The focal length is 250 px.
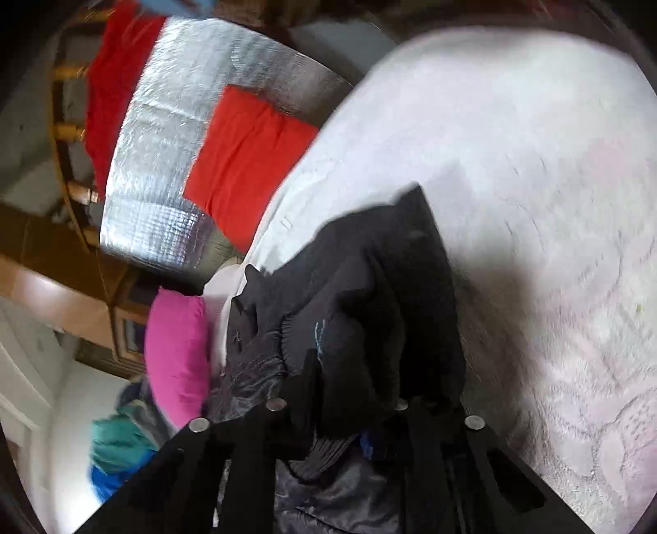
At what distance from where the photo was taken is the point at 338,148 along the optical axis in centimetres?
33.0

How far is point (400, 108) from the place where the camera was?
0.222 meters

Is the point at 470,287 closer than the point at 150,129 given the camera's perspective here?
Yes

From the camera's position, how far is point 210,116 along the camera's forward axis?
0.571m

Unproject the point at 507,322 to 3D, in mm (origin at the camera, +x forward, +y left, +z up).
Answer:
(95, -79, -16)

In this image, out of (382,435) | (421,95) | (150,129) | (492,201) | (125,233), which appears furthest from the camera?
(125,233)

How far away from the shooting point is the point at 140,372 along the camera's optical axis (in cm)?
96.2

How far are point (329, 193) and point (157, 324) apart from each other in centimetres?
54.2

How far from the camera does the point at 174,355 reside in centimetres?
46.8

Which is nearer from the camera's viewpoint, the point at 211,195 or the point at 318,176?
the point at 318,176

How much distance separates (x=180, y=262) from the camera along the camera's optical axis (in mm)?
906

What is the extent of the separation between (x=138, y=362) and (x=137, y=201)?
776mm

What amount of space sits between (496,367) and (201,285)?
1.147 meters

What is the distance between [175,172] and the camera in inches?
25.95

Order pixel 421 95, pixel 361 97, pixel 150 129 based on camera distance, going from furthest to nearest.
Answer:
pixel 150 129 > pixel 361 97 > pixel 421 95

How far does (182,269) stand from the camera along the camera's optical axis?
0.932 metres

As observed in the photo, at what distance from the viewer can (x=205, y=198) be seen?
2.241ft

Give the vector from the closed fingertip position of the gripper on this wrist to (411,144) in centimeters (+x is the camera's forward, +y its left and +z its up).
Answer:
(6.1, -6.8, 16.4)

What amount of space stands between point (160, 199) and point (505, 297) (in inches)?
38.36

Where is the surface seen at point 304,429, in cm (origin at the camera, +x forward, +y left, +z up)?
(7.0, 0.9, -4.4)

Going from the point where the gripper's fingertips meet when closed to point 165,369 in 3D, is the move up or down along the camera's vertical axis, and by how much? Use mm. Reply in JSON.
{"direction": "down", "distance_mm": 157}

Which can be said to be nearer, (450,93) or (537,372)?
(537,372)

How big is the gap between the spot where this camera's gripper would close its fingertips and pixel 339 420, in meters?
0.052

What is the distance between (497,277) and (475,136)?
10.6cm

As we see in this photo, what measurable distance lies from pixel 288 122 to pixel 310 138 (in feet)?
0.277

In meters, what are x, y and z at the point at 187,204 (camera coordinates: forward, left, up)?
(0.758, 0.521, 0.300)

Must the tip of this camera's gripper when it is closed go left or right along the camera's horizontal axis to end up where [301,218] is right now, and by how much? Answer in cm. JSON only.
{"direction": "left", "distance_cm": 4.6}
